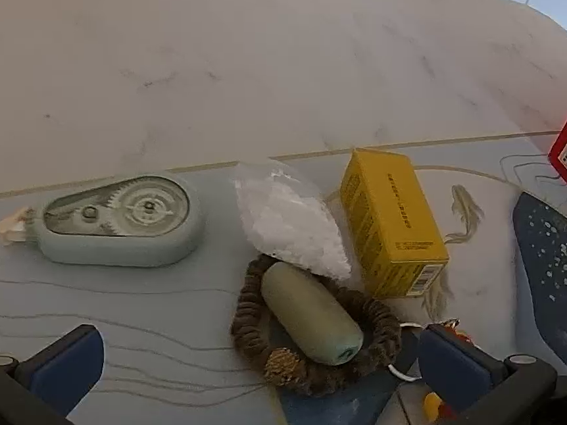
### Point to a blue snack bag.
not visible

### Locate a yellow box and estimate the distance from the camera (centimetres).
392,221, 22.0 cm

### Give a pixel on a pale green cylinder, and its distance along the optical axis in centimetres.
311,314, 19.3 cm

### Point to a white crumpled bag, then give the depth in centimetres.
290,218, 21.6 cm

